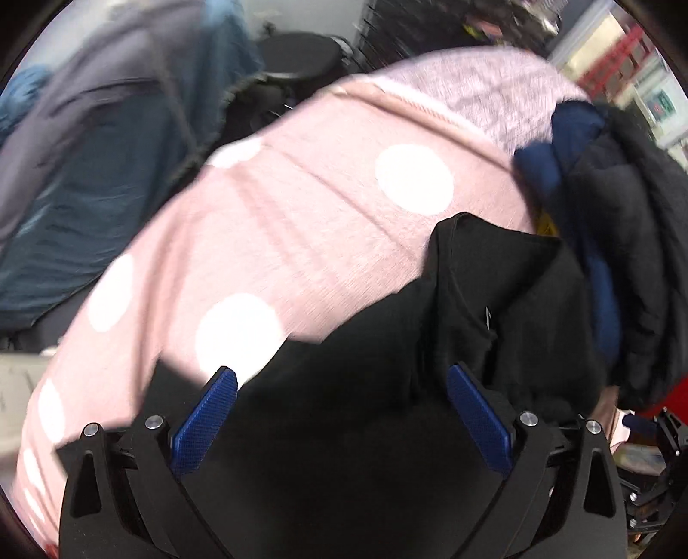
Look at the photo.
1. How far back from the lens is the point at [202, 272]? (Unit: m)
Approximately 0.209 metres
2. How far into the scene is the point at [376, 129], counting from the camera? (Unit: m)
Approximately 0.237 metres
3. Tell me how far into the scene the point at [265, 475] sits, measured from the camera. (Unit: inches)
Approximately 5.4 inches
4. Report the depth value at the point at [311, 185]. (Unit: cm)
Approximately 22.9 centimetres
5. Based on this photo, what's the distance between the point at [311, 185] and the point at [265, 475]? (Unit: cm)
Approximately 23.6 centimetres
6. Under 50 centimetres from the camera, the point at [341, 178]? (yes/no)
Yes
